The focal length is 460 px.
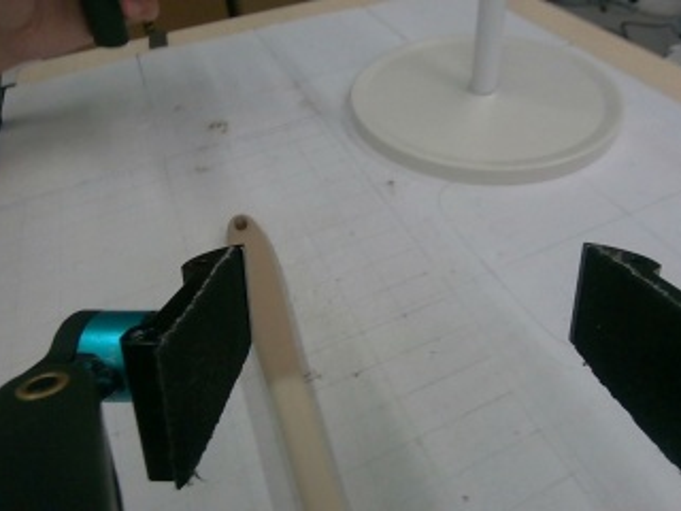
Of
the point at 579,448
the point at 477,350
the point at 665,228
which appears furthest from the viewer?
the point at 665,228

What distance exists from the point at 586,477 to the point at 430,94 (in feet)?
0.935

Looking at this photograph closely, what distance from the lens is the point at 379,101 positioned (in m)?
0.361

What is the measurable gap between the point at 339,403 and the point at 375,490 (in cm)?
4.0

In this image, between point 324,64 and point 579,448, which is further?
point 324,64

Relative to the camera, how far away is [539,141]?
1.010 feet

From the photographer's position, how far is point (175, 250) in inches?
11.14

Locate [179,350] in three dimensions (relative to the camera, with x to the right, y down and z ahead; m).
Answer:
(-0.025, 0.015, 0.074)

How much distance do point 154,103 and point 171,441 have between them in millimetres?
403

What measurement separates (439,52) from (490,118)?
0.381ft

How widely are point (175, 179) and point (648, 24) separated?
2.335 m

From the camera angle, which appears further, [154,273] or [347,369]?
[154,273]

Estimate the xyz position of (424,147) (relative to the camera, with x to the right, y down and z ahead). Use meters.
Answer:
(0.058, -0.073, 0.313)

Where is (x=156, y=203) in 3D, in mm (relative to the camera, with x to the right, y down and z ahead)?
(-123, -35, 316)

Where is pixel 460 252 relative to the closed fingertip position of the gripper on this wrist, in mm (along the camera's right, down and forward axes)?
(54, -8, 149)

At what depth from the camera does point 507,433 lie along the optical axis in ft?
0.620

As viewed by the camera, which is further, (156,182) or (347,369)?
(156,182)

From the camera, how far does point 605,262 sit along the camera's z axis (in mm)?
87

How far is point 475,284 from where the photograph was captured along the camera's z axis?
24.4cm

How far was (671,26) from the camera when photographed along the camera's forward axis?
1883 mm

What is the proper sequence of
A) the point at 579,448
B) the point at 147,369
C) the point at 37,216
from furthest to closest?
the point at 37,216 > the point at 579,448 > the point at 147,369

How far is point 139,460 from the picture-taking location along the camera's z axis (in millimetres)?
197

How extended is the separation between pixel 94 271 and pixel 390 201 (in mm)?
182

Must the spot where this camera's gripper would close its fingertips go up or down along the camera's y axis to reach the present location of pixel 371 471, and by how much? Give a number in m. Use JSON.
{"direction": "down", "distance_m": 0.080}

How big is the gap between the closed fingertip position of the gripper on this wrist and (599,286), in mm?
43

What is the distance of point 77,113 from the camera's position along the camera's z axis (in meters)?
0.412

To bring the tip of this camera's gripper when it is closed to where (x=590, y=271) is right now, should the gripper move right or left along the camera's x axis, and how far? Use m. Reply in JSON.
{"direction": "right", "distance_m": 0.036}
